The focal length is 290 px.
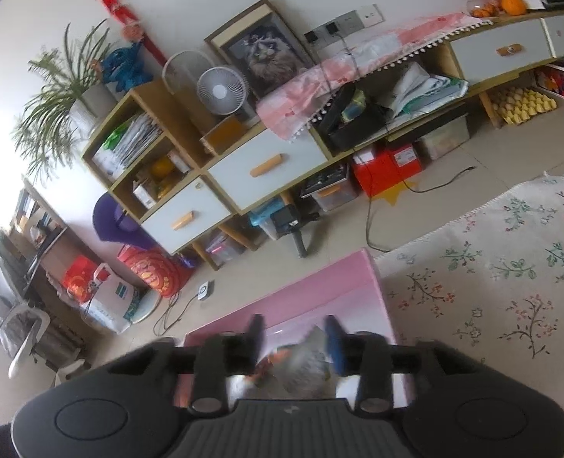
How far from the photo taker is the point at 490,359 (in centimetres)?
15.2

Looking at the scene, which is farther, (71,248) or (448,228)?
(71,248)

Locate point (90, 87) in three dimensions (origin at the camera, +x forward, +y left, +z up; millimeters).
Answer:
(840, 755, 575)

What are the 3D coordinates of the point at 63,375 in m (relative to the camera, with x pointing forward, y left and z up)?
(1.374, 1.568, -0.982)

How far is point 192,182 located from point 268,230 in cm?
34.4

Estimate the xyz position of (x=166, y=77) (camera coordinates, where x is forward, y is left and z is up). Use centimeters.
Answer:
(94.0, 45.1, 59.5)

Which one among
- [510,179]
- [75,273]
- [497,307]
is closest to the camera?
[497,307]

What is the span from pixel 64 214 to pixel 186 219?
1.069 metres

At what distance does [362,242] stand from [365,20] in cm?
84.6

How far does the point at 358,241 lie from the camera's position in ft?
2.787

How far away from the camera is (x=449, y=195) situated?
74.5cm

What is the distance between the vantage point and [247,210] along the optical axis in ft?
3.388

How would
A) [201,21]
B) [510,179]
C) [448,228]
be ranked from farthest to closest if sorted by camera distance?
[201,21]
[510,179]
[448,228]

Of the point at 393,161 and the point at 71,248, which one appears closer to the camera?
the point at 393,161

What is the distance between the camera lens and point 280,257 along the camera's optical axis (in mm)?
1038

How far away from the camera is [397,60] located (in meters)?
0.706

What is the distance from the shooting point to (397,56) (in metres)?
0.699

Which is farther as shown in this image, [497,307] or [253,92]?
[253,92]

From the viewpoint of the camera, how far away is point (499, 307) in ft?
0.577

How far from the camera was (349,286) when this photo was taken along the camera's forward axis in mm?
281

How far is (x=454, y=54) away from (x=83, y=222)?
6.421 feet

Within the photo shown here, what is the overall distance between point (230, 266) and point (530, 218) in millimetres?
1121

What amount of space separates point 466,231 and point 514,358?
14.5cm
